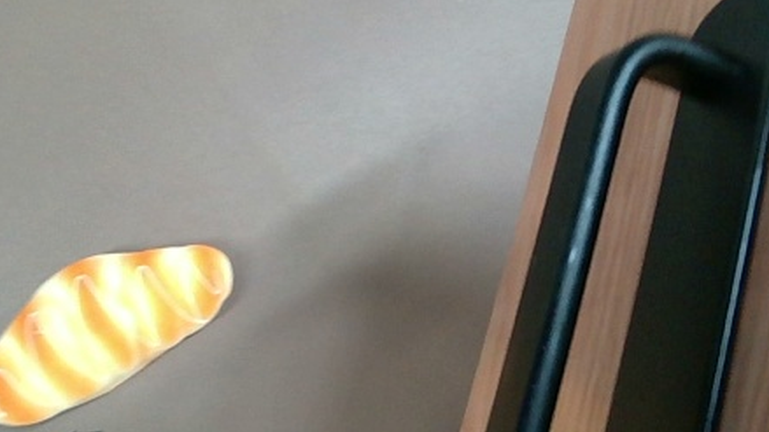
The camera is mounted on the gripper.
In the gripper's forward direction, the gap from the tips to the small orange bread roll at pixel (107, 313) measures 154 mm.
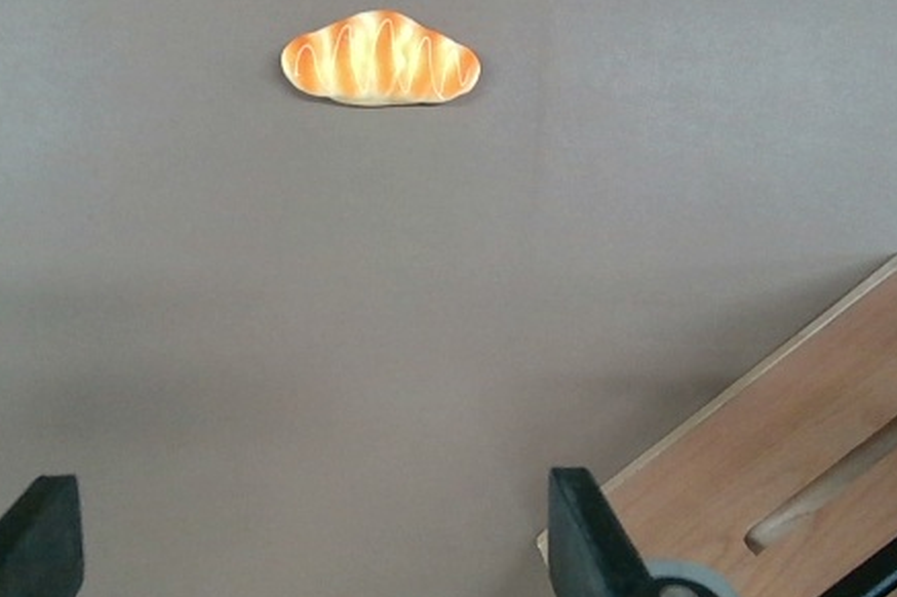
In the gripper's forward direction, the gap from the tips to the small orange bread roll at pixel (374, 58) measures 380 mm.
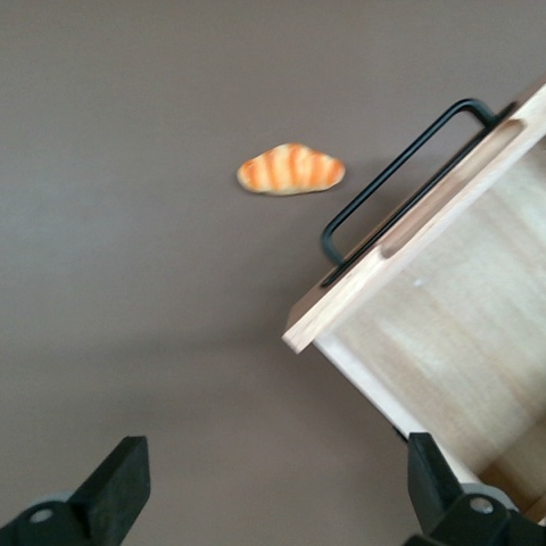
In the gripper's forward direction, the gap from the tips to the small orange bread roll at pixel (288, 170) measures 416 mm.
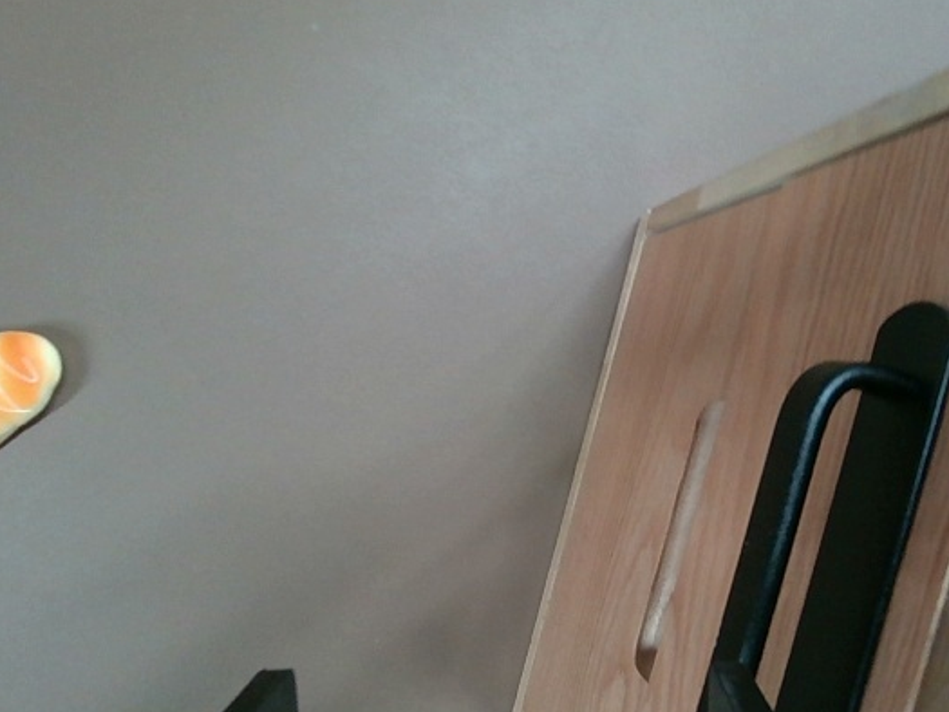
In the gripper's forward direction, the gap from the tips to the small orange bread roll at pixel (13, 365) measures 177 mm.
